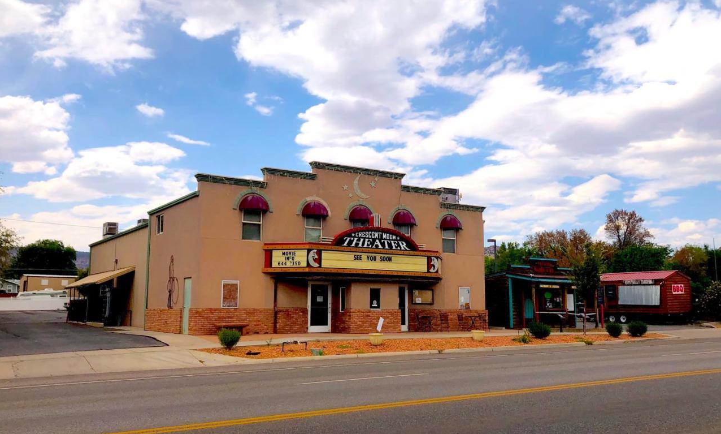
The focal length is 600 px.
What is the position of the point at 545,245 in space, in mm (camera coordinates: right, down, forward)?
(22816, 3557, 73499)

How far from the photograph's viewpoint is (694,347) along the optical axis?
73.7ft

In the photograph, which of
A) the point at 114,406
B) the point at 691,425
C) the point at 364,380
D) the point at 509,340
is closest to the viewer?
the point at 691,425

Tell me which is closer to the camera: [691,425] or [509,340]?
[691,425]

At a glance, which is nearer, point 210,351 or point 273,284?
point 210,351

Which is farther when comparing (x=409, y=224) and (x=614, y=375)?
(x=409, y=224)

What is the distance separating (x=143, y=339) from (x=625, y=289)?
3392cm

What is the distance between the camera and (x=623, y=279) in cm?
4350

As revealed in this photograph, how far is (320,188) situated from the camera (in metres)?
28.3

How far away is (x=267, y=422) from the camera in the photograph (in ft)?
27.4

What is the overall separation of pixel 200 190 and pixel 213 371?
1125cm

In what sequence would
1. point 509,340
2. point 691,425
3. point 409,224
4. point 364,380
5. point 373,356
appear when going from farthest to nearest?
point 409,224 → point 509,340 → point 373,356 → point 364,380 → point 691,425

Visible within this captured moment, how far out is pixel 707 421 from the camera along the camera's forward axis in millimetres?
8506

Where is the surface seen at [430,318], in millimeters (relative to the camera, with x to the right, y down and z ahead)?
(3512, 5081, 29763)

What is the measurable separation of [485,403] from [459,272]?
21722 millimetres

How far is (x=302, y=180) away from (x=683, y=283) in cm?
2871

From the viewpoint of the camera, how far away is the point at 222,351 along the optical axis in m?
20.0

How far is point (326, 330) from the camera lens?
90.0 ft

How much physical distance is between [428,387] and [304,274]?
14.8 meters

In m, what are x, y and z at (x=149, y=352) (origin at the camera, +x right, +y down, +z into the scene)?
(-6.76, 4.34, 19.08)

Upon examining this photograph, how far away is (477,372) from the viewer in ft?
47.0

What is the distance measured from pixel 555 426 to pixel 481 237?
24.6 metres

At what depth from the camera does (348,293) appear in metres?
27.2
